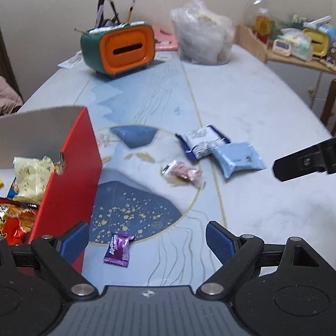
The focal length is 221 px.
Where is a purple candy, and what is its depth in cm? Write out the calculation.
Location: (118, 249)
Edges: (108, 246), (129, 250)
Size in the image = √((129 − 108)² + (250 − 246)²) = 21 px
Actual size ≈ 2.4 cm
Depth = focal length × actual size ÷ size in the image = 221 × 2.4 ÷ 21 = 25.3 cm
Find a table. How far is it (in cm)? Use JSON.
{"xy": [268, 123], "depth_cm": 40.3}
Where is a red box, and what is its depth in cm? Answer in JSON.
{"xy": [67, 187], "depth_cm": 21.8}
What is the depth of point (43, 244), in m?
0.086
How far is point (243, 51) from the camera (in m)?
0.777
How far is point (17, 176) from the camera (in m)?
0.264
